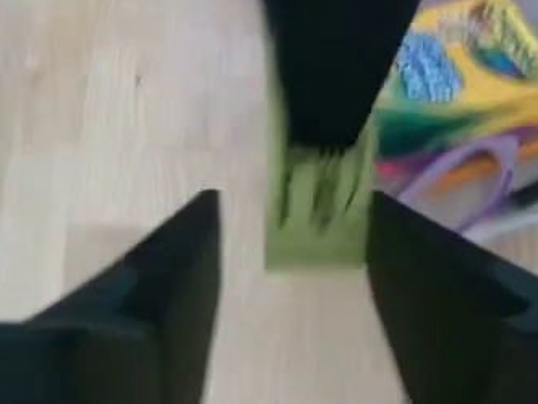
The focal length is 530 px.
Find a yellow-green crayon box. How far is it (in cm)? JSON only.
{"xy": [477, 78], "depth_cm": 25.8}
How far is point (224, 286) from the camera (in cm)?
28.7
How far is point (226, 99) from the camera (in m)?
0.322
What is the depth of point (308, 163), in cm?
10.4
